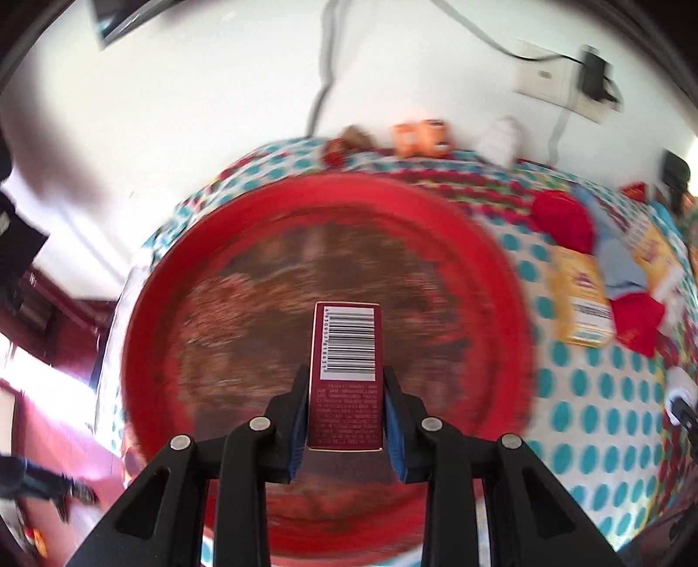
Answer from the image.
The point at <301, 393> or the point at <170, 163>: which one is farther away from the camera? Reply in plain English. Looking at the point at <301, 393> and the point at <170, 163>, the one further back is the point at <170, 163>.
Estimate how far the point at <301, 393> lies from the point at <348, 436> in the physical scene. Reply in plain English. The Euclidean distance from the point at <348, 436> to the point at <301, 393> measures 2.4 cm.
How far does the camera sit from the point at <498, 330>? Reply in plain English. The estimated depth of the point at <498, 330> from the camera is 18.0 cm.
Depth of the point at <381, 510> from the viewer? Reply in plain English. The point at <381, 510> has a depth from the camera of 13.1 cm.
How far is the point at <348, 436> from me, looking through this camera? Reply in plain English. The distance from the camera to the point at <348, 436> is 8.9 cm.
Measure the straight-line distance from the point at <498, 330> to the point at <447, 393>. Reply in plain English. The point at <498, 330> and the point at <447, 393> sit about 6.3 cm from each other.
Which one is deeper in the image, the point at <447, 393> or the point at <192, 166>? Reply in plain English. Measured from the camera, the farther of the point at <192, 166> and the point at <447, 393> is the point at <192, 166>.
